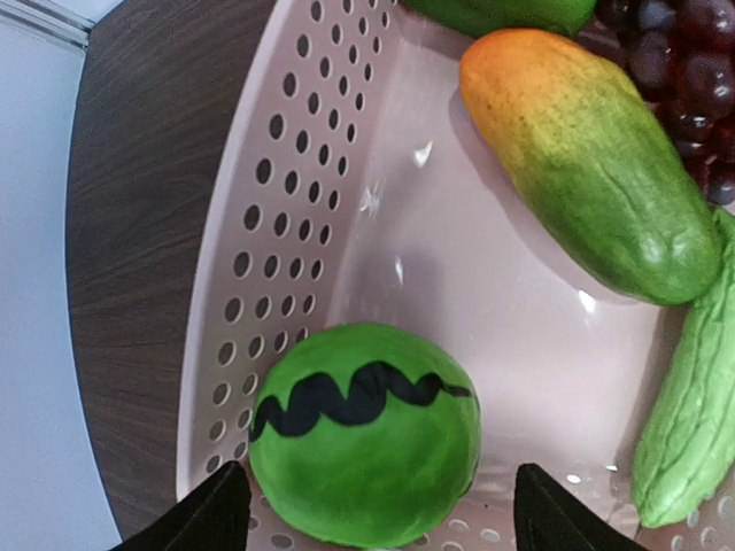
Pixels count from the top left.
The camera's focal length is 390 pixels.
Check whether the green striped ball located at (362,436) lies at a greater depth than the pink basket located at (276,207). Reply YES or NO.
NO
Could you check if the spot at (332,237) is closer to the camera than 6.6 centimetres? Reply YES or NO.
NO
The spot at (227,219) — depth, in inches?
4.2 inches, roughly.
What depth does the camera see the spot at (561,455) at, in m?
Looks like 0.146 metres.
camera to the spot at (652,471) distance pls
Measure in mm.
Its depth is about 103 millimetres.
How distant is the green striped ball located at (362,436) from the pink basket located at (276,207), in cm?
My estimate is 7.7 centimetres.
